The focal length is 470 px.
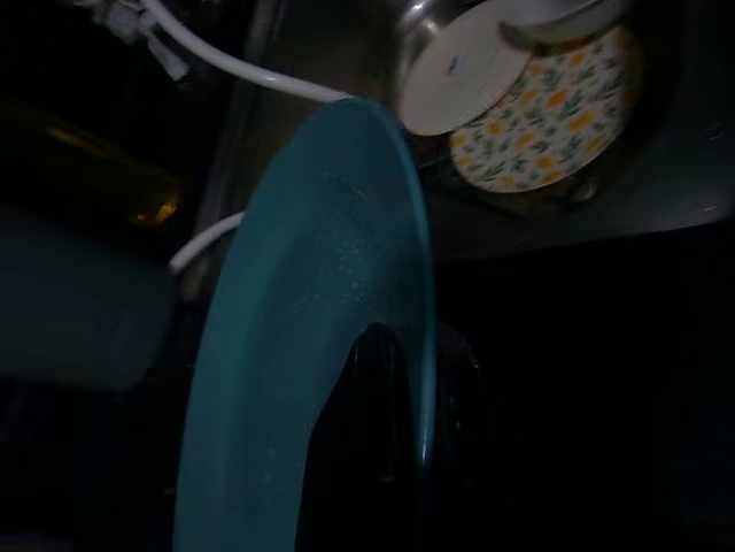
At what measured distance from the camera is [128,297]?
13.83 inches

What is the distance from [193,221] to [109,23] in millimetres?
204

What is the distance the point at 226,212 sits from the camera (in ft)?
1.444

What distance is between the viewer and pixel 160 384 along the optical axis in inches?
13.97

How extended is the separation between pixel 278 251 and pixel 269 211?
0.70 inches

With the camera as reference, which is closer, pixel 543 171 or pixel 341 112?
pixel 341 112

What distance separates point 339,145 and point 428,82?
50.4 cm

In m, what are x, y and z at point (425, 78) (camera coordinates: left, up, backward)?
(-0.073, 0.255, -0.614)

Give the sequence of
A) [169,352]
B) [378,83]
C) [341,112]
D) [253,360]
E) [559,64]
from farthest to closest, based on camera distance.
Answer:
[378,83] → [559,64] → [169,352] → [253,360] → [341,112]

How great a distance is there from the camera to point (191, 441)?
0.204 meters

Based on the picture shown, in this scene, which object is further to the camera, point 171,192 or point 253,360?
point 171,192

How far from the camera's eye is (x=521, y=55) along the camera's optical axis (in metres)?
0.496

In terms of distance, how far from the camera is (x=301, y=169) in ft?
0.584

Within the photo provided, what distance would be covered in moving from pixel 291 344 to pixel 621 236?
13.1cm

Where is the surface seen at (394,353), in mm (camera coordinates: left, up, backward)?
(-5, -15, -88)

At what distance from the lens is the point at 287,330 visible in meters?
0.196

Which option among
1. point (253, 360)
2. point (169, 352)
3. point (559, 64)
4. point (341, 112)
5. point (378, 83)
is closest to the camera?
point (341, 112)

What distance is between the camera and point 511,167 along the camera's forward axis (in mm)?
463

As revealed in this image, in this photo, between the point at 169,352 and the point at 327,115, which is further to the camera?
the point at 169,352

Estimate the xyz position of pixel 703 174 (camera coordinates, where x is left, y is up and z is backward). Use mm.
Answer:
(-116, 34, -160)

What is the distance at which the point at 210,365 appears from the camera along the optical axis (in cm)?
21.2

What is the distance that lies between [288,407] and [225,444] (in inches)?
1.57

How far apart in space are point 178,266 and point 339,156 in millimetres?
299
